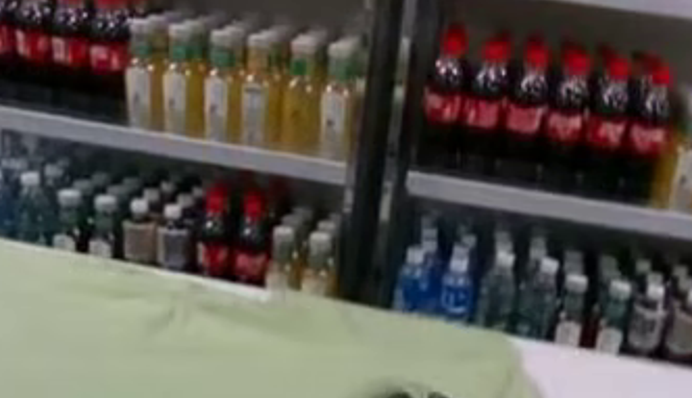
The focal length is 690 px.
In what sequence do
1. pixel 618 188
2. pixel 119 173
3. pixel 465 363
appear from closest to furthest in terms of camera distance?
pixel 465 363, pixel 618 188, pixel 119 173

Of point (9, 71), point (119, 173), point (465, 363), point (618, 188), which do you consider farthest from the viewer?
point (119, 173)

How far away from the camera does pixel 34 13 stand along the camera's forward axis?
4.399 feet

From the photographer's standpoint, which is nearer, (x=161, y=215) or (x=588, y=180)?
(x=588, y=180)

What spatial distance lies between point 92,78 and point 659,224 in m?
1.056

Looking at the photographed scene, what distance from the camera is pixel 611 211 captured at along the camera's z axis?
1.164m

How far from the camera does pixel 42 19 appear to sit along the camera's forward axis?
1.338 m

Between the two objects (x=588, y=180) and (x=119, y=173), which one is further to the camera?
(x=119, y=173)

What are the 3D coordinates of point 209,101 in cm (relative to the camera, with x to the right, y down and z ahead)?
(-24.2, -17.3, 130.1)

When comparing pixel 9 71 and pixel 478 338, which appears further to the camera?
pixel 9 71

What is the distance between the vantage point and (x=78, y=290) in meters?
0.518

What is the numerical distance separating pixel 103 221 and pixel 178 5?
1.622 feet

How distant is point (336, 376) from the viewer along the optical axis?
432mm

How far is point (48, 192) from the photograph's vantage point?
142.1 centimetres

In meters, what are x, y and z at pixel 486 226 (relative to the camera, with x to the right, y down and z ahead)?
(0.298, 0.058, 1.434)

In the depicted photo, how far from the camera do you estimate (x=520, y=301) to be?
1.245m

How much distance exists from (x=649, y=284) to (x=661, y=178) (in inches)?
8.10

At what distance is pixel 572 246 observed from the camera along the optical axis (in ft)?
4.548

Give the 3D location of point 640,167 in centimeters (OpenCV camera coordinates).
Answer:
(52.1, -5.5, 118.4)

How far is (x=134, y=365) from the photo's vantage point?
0.431m

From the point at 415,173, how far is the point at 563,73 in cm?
30.7

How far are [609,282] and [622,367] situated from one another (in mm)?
809

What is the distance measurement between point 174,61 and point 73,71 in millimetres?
196
